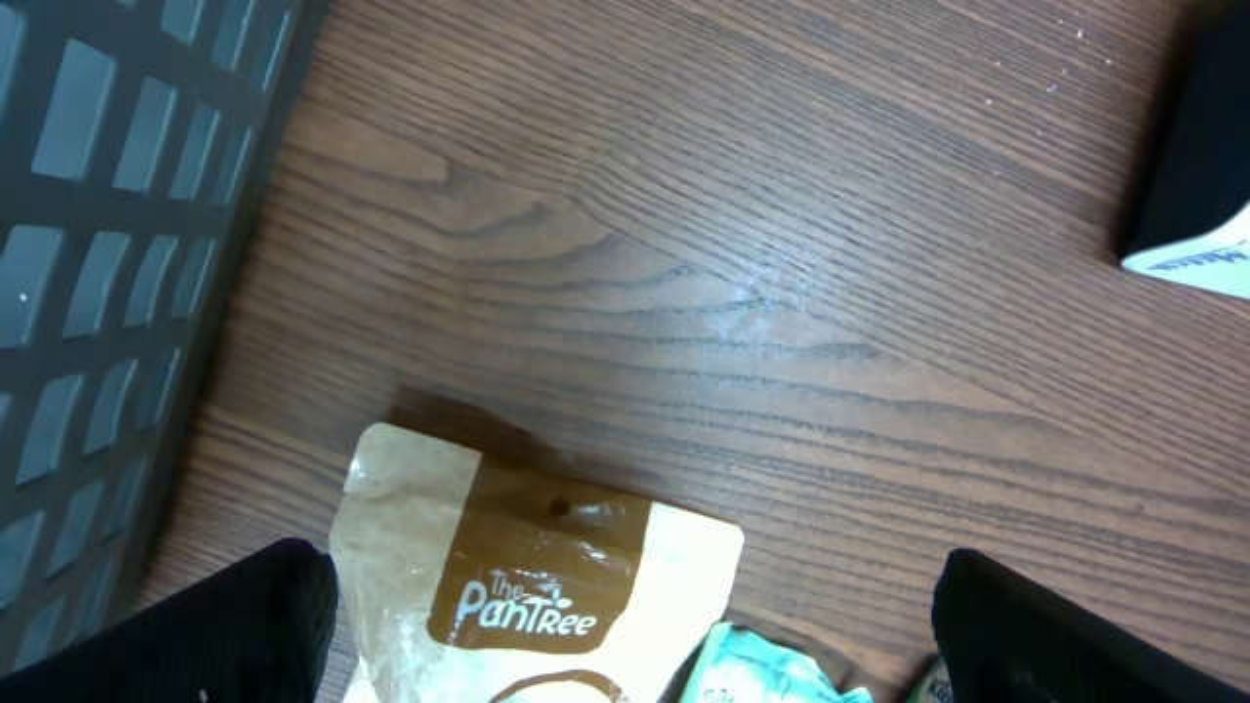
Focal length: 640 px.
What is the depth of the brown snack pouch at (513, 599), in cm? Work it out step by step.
True size ≈ 14.3 cm
Edges: (330, 547), (691, 651)
Size in pixels = sqrt((691 - 330)^2 + (651 - 547)^2) = 376 px
Depth = focal length * true size / size in pixels = 640 * 14.3 / 376 = 24.3 cm
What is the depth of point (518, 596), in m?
0.225
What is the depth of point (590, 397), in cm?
25.5
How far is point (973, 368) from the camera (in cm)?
26.4
